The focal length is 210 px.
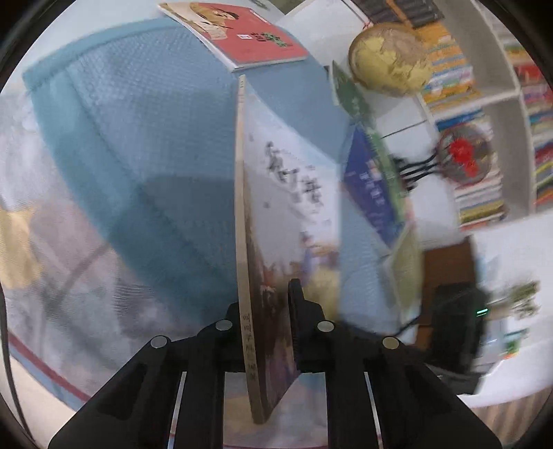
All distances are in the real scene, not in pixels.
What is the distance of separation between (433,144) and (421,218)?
29.2cm

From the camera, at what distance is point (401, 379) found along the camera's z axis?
0.151ft

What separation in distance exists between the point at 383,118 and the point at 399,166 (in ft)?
0.523

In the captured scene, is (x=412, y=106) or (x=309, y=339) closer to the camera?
(x=309, y=339)

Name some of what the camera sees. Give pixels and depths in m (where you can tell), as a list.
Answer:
- full white bookshelf (484, 103)
- pale-blue picture book (286, 193)
- globe (390, 58)
- blue quilted mat (145, 137): 0.085 m
- red book (241, 35)

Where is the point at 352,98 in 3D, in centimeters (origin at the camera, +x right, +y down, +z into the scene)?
(16.3, -27.6, 36.3)

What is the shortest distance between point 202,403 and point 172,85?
156 millimetres

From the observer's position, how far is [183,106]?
10.2 centimetres

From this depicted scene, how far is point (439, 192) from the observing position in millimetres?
558

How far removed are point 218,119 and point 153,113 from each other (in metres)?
0.043

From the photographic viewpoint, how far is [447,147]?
43.7 centimetres

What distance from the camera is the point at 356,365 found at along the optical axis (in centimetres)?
5.6

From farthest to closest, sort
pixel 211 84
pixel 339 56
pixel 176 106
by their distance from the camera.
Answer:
pixel 339 56 > pixel 211 84 > pixel 176 106

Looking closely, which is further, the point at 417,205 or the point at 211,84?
the point at 417,205

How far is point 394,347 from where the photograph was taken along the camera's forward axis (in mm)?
62

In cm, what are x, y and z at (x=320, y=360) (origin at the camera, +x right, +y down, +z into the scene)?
(1.6, 4.7, 6.5)

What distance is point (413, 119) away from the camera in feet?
1.507

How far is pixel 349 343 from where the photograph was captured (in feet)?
0.219
